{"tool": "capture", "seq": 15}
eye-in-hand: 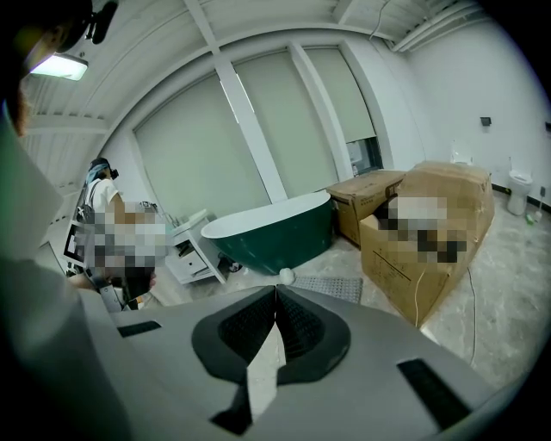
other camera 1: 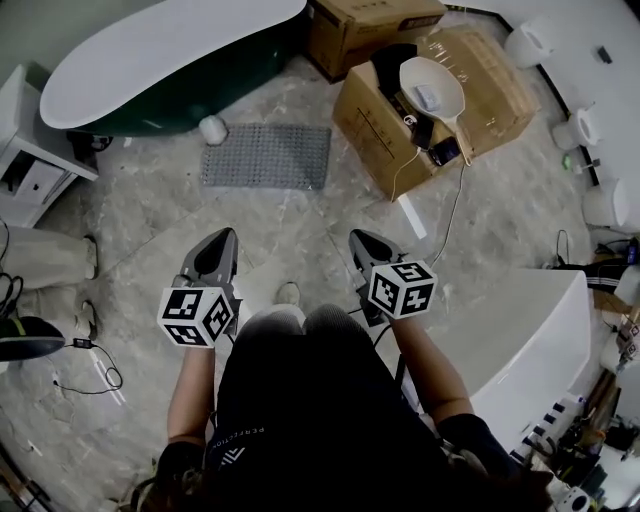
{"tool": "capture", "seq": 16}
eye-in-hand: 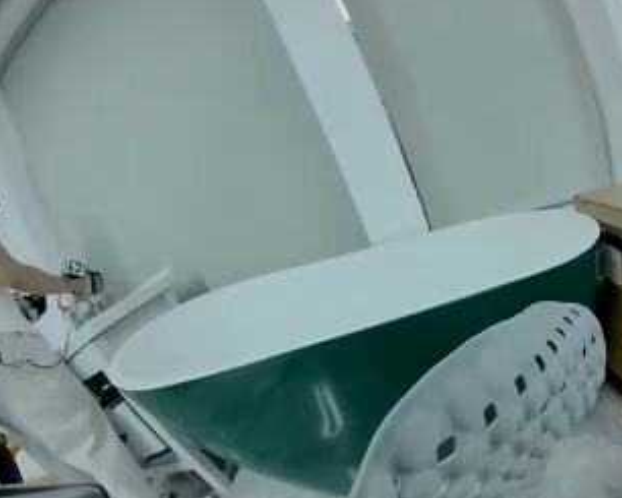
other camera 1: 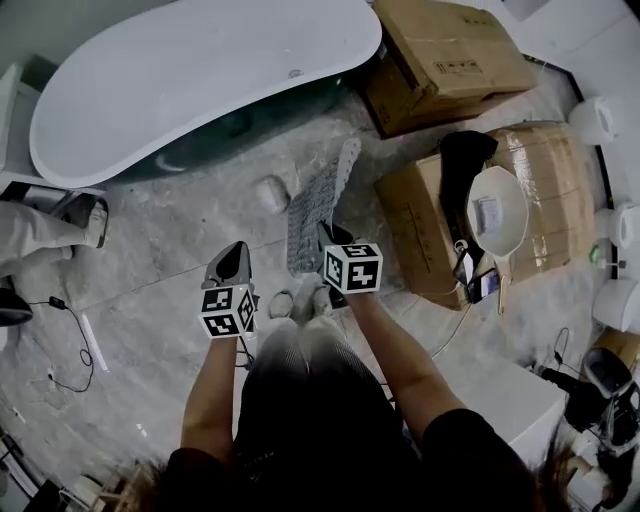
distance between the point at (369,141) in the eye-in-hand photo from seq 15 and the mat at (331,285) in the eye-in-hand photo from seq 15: 2232 mm
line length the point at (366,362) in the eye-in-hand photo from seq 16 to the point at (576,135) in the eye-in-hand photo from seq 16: 1164 mm
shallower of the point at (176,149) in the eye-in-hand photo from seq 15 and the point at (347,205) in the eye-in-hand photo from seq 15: The point at (347,205) in the eye-in-hand photo from seq 15
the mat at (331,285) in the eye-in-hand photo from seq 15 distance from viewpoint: 886 mm
